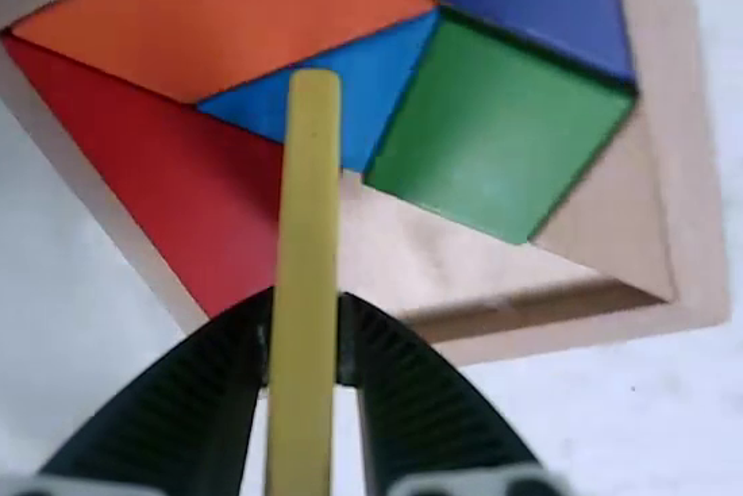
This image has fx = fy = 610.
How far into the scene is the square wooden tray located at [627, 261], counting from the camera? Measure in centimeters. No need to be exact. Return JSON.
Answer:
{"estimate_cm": 13}
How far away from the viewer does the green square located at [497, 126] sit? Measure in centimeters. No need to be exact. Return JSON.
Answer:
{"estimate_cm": 12}
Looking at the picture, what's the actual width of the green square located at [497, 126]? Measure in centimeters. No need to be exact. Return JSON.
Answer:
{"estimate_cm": 4}
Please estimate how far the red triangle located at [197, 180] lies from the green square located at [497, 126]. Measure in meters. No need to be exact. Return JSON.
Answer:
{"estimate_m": 0.07}
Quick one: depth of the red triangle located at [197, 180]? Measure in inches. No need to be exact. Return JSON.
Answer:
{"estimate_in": 5}
